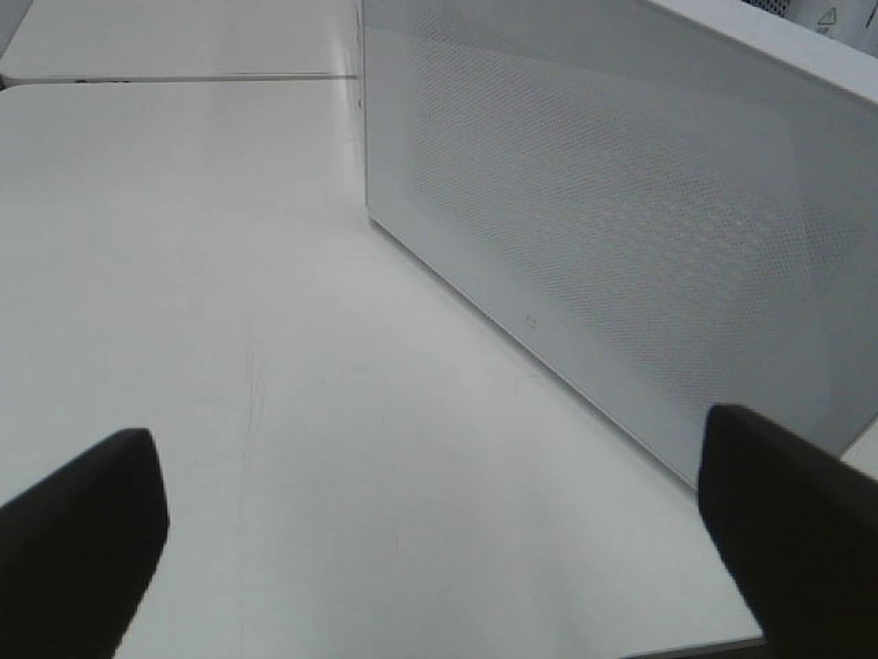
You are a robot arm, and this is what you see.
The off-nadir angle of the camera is 40 degrees.
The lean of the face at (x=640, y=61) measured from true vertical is 0 degrees.
